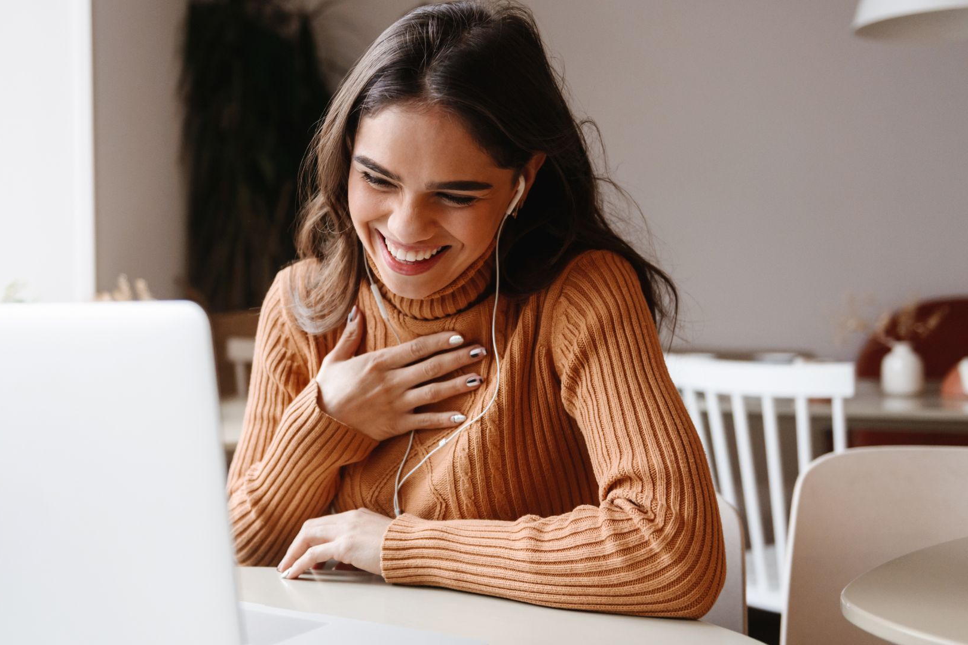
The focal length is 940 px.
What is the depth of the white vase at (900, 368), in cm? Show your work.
Edge pixels: (902, 340), (902, 396)
Physical size ≈ 14.8 cm
Size in pixels = 396 − 340 = 56 px
Distance = focal length × physical size ÷ size in pixels = 940 × 14.8 ÷ 56 = 248.4 cm
